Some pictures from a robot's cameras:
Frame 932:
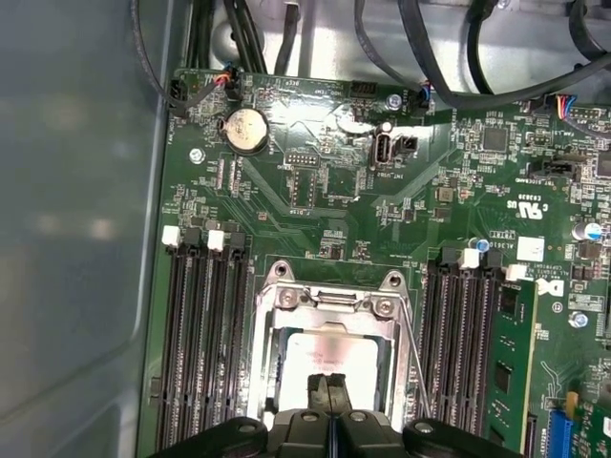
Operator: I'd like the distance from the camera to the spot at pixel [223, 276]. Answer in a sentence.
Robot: It's roughly 18.5 centimetres from the lens.
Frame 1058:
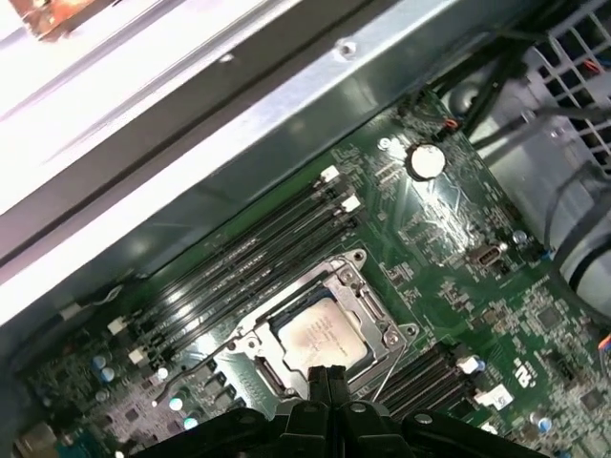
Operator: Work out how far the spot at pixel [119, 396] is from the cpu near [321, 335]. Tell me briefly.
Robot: Close to 13.0 centimetres.
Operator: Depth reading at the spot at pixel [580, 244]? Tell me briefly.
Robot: 24.8 centimetres or so.
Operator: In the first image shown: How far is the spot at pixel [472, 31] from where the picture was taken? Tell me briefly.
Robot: About 19.6 centimetres from the camera.
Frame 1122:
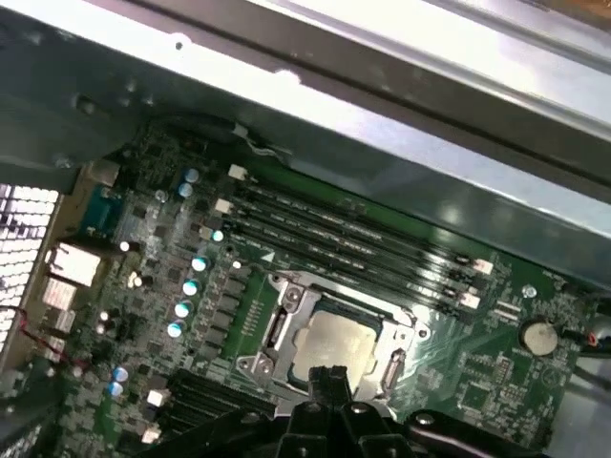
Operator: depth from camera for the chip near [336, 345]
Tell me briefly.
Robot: 22.2 centimetres, roughly.
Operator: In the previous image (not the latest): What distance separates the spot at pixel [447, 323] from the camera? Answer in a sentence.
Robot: It's roughly 23.3 centimetres from the lens.
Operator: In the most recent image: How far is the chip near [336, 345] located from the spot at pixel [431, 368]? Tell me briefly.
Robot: Around 6.2 centimetres.
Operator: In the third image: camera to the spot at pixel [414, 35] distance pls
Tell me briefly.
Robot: Around 24.0 centimetres.
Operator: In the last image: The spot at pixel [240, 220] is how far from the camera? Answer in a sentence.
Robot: The depth is 22.6 centimetres.
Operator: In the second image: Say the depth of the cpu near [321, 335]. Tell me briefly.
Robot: 22.4 centimetres from the camera.
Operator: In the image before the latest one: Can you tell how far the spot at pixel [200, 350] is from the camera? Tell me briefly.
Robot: About 23.1 centimetres from the camera.
